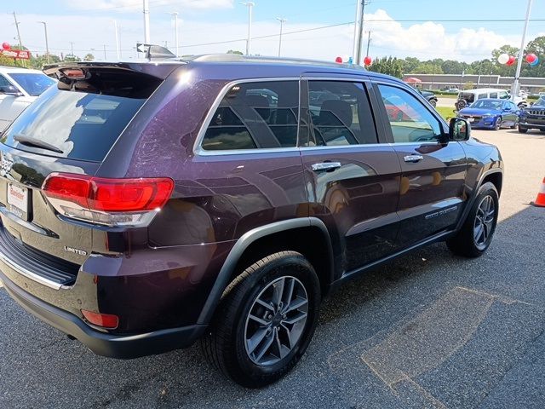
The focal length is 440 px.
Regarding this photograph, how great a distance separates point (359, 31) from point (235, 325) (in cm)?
2872

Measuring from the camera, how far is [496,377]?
273cm

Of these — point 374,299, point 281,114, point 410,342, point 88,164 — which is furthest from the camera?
point 374,299

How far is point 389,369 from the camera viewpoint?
2.78 metres

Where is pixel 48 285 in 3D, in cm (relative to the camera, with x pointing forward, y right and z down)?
(215, -109, 39)

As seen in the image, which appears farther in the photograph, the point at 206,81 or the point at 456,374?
the point at 456,374

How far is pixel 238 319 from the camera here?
2340 millimetres

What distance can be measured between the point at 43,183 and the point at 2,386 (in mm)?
1306

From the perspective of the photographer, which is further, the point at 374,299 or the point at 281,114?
the point at 374,299

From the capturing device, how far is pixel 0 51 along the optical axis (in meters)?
40.7

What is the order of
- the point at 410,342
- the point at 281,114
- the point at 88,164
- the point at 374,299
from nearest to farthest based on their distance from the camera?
the point at 88,164
the point at 281,114
the point at 410,342
the point at 374,299

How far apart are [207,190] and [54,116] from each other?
3.54 feet

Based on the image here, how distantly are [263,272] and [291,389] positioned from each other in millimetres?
761

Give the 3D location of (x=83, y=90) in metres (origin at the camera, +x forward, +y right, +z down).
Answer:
(2.45, -1.05, -0.63)

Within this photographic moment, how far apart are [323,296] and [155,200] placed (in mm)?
1508

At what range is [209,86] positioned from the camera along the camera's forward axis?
2238 millimetres

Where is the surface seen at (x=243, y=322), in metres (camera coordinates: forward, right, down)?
(2.38, -0.16, 0.64)

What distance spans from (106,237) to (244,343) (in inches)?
38.8

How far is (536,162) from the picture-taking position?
1182 centimetres

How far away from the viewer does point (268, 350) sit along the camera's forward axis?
2678 millimetres

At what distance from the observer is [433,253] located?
488 centimetres

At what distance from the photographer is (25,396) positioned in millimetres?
2463
